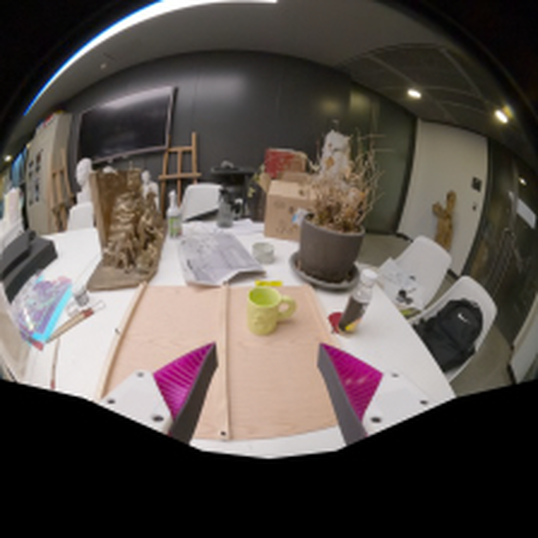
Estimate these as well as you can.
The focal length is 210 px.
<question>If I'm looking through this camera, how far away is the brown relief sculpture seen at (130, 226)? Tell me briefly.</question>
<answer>About 22.7 inches from the camera.</answer>
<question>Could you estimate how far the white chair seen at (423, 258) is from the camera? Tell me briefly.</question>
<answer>I'd say 47.5 inches.</answer>
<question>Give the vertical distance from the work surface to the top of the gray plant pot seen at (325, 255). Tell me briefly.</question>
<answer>Its top is 7.6 inches up.</answer>
